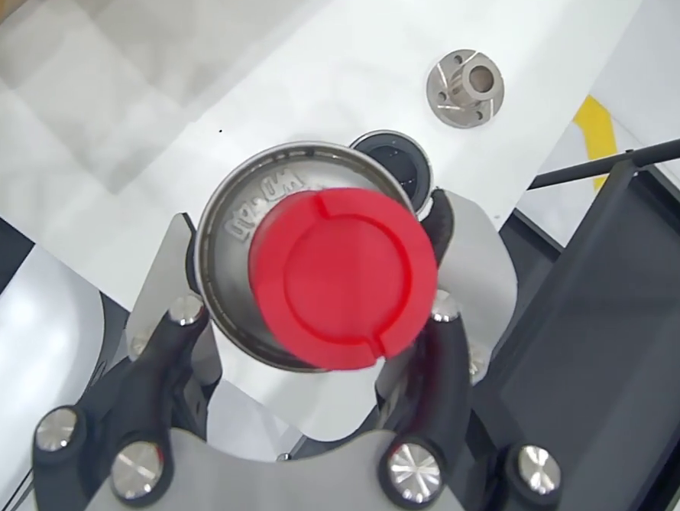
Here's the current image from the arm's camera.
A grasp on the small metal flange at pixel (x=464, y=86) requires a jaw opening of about 5.1 cm.
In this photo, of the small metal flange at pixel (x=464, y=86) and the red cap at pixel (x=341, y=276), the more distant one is the small metal flange.
